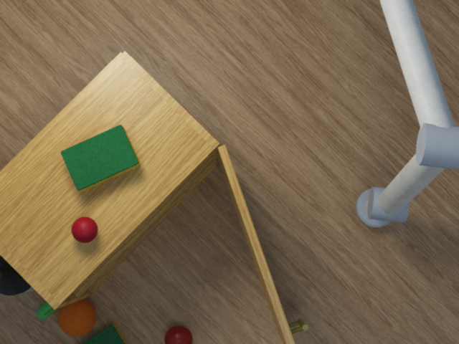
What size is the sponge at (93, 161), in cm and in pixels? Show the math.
Actual span ≈ 10.9 cm
Opposite edges: (69, 172), (131, 144)
Span in pixels = √((131 - 69)² + (172 - 144)²) = 68 px
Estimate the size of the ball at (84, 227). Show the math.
Actual span ≈ 4.2 cm
Opposite edges: (84, 216), (84, 242)
Span in pixels = 242 - 216 = 26 px
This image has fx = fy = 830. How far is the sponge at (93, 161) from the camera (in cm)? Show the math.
Distance = focal length × actual span / span in pixels = 830 × 10.9 / 68 = 133.0 cm
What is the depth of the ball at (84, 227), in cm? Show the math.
Distance = focal length × actual span / span in pixels = 830 × 4.2 / 26 = 134.1 cm
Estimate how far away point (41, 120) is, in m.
1.713
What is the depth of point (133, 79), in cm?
139.3
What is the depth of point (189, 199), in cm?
169.9
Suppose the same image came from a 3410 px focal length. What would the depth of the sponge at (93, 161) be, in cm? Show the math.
Distance = focal length × actual span / span in pixels = 3410 × 10.9 / 68 = 546.6 cm
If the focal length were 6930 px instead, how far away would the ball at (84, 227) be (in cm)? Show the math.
Distance = focal length × actual span / span in pixels = 6930 × 4.2 / 26 = 1119.5 cm
